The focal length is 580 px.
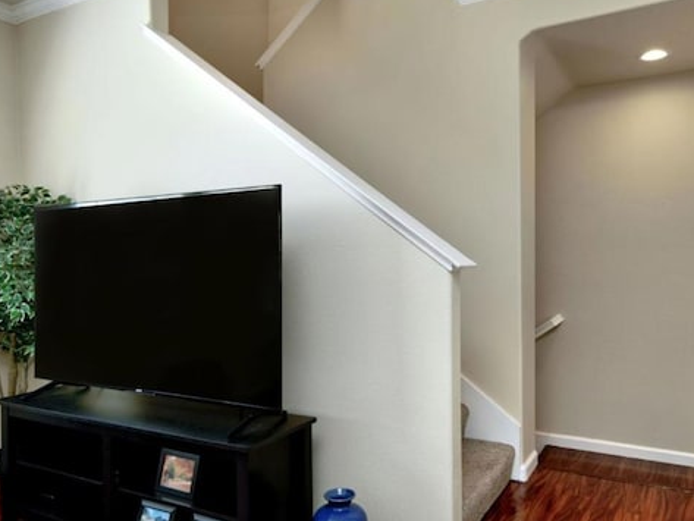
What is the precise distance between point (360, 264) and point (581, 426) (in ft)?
7.58

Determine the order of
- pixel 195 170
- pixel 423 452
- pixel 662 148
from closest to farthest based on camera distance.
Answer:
pixel 423 452, pixel 195 170, pixel 662 148

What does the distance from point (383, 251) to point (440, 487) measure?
35.8 inches

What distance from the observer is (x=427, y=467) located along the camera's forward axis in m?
2.14

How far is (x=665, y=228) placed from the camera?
137 inches

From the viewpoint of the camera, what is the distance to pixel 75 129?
129 inches

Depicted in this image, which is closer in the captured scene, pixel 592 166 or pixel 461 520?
pixel 461 520

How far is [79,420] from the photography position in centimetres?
239

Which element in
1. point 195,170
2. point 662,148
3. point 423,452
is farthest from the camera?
point 662,148

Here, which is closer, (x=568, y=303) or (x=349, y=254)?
(x=349, y=254)

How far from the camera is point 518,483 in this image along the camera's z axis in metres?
3.01

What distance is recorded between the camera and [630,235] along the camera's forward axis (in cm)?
357

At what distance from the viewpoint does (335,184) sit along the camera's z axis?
7.72 ft

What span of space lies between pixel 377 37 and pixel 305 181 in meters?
1.51

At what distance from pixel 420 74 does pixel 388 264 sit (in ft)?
5.13

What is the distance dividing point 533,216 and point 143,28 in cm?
229

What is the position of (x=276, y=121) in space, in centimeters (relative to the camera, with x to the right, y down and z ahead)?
(-30, -61, 253)

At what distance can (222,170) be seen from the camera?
2.67 metres

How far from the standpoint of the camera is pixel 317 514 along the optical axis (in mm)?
2086

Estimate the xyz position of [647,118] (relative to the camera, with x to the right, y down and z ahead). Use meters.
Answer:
(1.86, -0.88, 3.50)

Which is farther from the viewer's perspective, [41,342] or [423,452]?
[41,342]

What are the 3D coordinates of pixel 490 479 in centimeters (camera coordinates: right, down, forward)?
(68, 103, 269)

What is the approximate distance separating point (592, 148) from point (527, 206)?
3.08 feet
